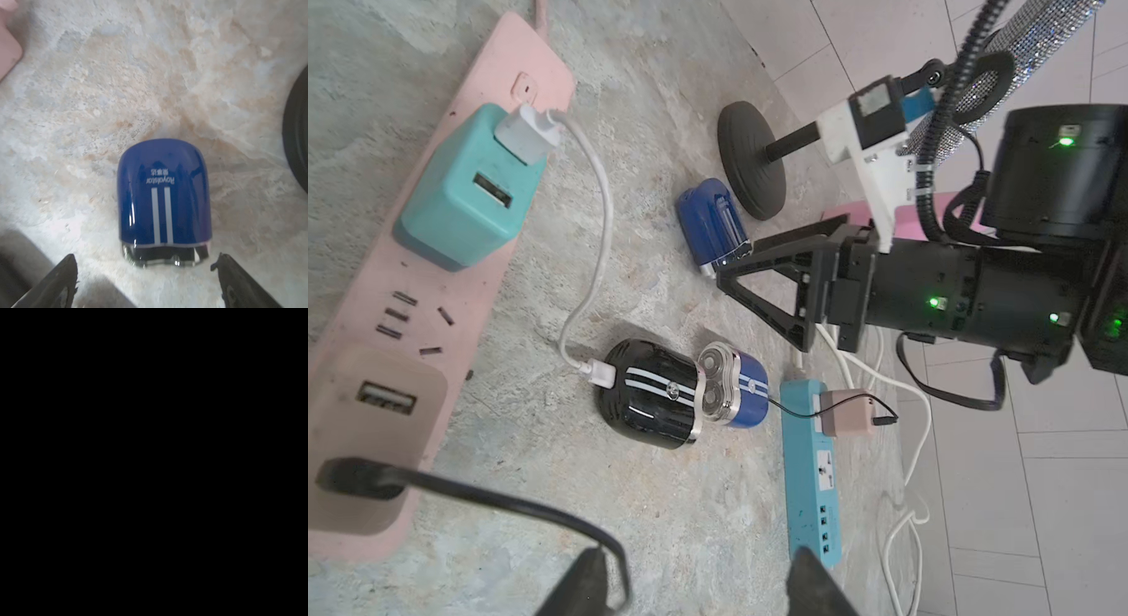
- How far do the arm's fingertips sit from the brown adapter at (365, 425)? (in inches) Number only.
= 3.9
